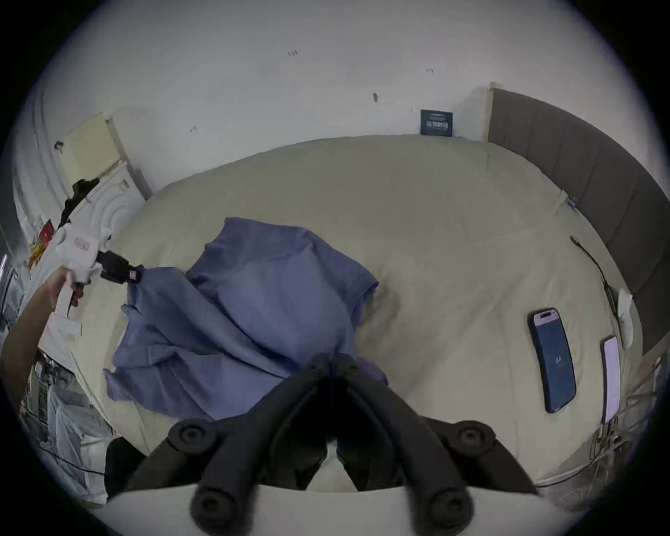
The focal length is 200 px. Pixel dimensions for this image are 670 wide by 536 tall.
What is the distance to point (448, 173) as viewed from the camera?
424mm

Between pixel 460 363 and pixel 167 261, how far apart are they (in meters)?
0.596

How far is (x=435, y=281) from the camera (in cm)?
24.8

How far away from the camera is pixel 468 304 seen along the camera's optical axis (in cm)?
21.9

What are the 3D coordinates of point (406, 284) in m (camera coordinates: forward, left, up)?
(0.253, -0.094, -0.021)

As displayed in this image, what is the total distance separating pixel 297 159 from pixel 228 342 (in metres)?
0.636

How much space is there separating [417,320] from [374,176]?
372mm

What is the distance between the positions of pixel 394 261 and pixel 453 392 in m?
0.190

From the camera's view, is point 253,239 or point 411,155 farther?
point 411,155

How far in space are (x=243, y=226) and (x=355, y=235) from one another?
8.58 inches

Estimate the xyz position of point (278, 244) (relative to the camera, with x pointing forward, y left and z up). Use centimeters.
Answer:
(30.3, 8.9, 3.8)

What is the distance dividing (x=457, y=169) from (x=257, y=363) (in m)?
0.614

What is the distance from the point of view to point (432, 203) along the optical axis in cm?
35.1

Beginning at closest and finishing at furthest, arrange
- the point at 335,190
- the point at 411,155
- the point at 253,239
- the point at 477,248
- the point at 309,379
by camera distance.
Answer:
1. the point at 309,379
2. the point at 477,248
3. the point at 253,239
4. the point at 335,190
5. the point at 411,155

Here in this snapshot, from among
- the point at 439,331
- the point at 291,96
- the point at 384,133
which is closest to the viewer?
the point at 439,331

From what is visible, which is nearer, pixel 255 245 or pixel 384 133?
pixel 255 245

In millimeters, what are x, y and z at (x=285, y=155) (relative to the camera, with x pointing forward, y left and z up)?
(696, 200, 450)

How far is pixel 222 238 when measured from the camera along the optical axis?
1.148 ft

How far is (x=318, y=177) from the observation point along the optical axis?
0.489 metres

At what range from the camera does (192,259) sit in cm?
35.5

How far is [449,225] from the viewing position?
308 mm

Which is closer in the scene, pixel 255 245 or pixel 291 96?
pixel 255 245

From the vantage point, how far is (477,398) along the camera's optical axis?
0.487ft
